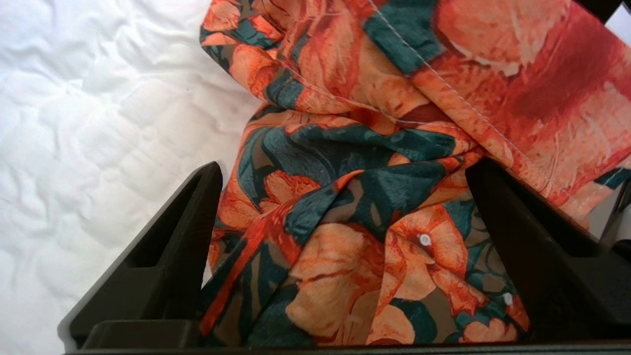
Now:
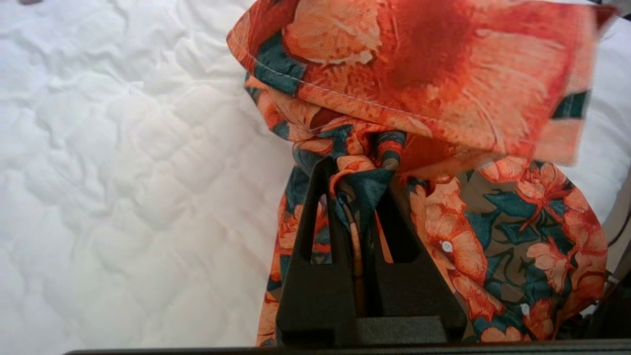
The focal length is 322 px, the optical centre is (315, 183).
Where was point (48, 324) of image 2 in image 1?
out of view
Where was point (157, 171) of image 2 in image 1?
[104, 180]
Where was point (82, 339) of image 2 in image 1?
out of view
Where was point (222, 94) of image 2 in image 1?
[173, 88]
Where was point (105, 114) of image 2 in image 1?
[39, 119]
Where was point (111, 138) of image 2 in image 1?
[48, 146]
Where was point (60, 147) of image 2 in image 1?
out of view
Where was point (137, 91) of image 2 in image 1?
[76, 90]
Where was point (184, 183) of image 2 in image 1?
[136, 191]
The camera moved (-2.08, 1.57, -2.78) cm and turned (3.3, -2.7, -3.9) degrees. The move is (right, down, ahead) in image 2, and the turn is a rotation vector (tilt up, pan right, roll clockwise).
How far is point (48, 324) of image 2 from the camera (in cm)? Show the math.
Match in image 1: out of view, so can't triangulate
Depth by eye ≈ 32.1 cm
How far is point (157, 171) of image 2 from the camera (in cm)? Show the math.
Match in image 1: (104, 180)
Lens distortion: small
Corrected for the turn = (104, 180) rotated by (-3.3, 2.7, 3.9) degrees = (125, 185)
Parallax in x = 125 - 157 = -32 px
Pixels from centre = 125 - 315 = -190 px
Depth = (focal length × move right - pixels from centre × move ahead) / parallax = (322 × (-2.08) - (-190) × (-2.78)) / (-32) = (-669.76 - 528.2) / (-32) = -1197.96 / (-32) = 37.4 cm
